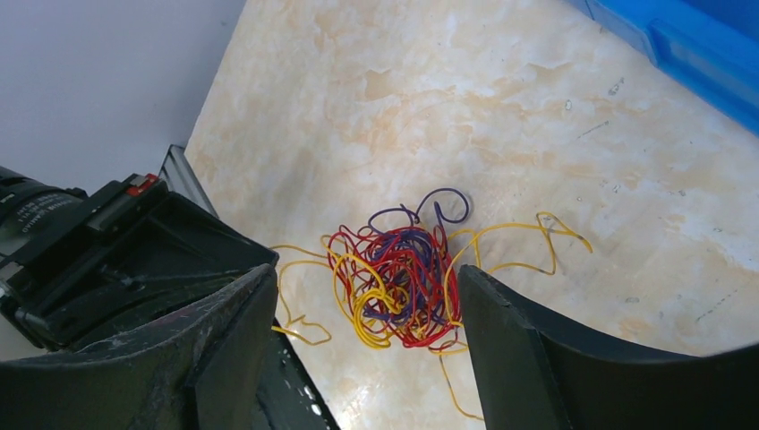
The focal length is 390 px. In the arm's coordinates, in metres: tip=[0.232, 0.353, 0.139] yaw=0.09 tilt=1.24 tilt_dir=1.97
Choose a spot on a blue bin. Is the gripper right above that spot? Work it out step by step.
Blue bin: pixel (694, 35)
Going straight down, the gripper lands at: (502, 289)
Offset right in the picture ≈ 0.111 m
Offset up in the picture ≈ 0.088 m
Picture right, in the arm's axes = (cos(yaw), sin(yaw)) = (cos(0.09), sin(0.09)) = (0.996, 0.090)
Picture up, in the arm's axes = (-sin(yaw), cos(yaw)) = (-0.090, 0.996)
Move = offset right * picture right + offset up * picture up = 0.111 * (0.996, 0.090) + 0.088 * (-0.090, 0.996) = (0.103, 0.098) m
Goal = tip + move = (0.232, 0.353) + (0.103, 0.098) = (0.335, 0.451) m
Length of the move = sqrt(0.103^2 + 0.098^2) = 0.142 m
Lined up (within 0.02 m)? 0.142 >= 0.02, so no
